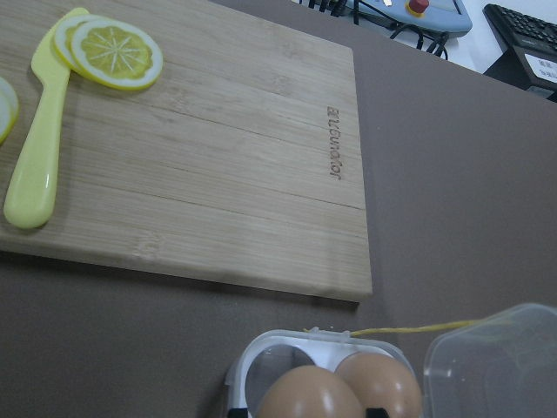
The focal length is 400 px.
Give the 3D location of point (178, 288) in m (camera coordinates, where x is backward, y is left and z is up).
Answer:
(-0.237, 0.059, -0.045)

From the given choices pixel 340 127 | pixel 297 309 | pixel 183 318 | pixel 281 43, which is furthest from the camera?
pixel 281 43

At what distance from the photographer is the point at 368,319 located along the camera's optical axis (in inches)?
10.65

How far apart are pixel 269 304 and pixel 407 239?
12.9 centimetres

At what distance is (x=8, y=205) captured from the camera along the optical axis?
203mm

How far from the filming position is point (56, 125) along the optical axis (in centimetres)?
23.3

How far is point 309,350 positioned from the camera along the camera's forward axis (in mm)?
213

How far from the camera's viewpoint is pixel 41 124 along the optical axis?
23.0 centimetres

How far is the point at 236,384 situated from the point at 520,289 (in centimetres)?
25.8

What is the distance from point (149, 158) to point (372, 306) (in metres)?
0.18

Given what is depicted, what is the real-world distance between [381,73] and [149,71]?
0.775 ft

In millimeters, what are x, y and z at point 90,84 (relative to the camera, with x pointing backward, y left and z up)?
(-263, 123, 83)

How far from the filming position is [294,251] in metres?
0.26

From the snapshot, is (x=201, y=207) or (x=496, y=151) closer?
(x=201, y=207)

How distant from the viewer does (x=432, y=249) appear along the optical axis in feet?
1.05

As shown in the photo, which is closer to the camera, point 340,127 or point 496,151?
point 340,127

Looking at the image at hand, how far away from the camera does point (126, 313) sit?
221 mm

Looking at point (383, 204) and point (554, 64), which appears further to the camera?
point (554, 64)

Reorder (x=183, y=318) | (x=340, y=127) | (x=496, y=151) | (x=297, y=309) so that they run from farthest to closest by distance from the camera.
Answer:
(x=496, y=151) > (x=340, y=127) > (x=297, y=309) > (x=183, y=318)

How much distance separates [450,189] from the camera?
1.182 ft

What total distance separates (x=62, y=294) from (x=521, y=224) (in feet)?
1.23

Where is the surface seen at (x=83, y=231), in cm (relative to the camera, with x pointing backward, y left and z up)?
(-21.8, 10.5, -1.1)
